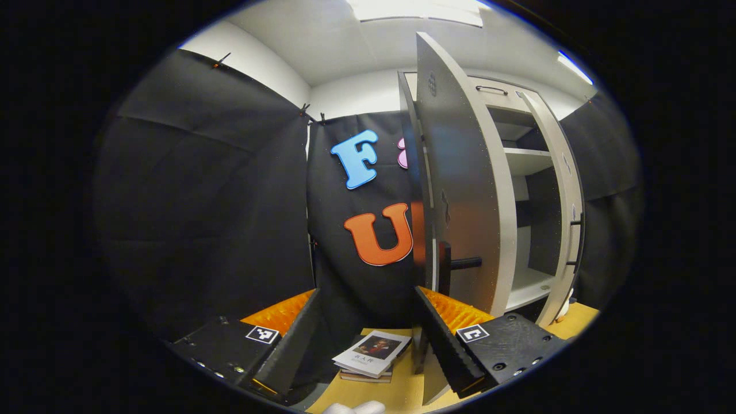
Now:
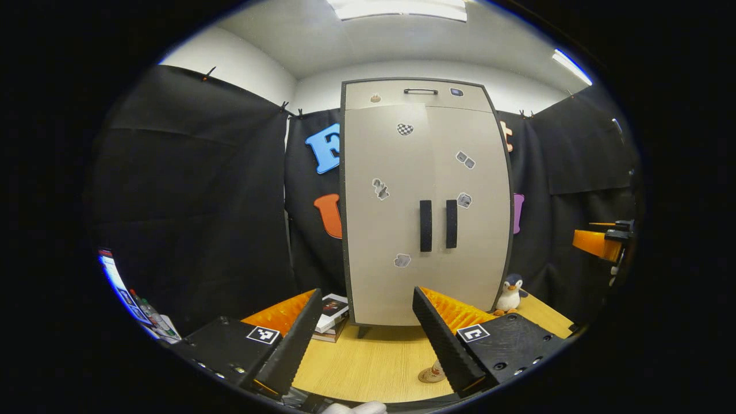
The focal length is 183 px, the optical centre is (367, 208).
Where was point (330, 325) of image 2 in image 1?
[386, 368]
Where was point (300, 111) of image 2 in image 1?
[322, 116]
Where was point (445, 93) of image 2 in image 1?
[513, 95]
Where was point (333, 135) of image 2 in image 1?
[365, 144]
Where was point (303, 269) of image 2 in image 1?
[332, 302]
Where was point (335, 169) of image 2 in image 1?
[369, 183]
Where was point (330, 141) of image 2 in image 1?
[362, 151]
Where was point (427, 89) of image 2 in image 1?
[497, 89]
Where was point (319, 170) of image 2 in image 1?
[350, 185]
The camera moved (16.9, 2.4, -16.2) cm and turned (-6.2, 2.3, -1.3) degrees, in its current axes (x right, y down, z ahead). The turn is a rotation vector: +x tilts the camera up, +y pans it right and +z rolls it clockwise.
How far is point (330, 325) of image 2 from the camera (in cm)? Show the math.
Match in image 1: (386, 368)
Lens distortion: too large to triangulate
Estimated depth ≈ 58.5 cm
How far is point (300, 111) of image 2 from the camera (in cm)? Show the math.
Match in image 1: (322, 116)
Lens distortion: too large to triangulate
Estimated depth ≈ 102.2 cm
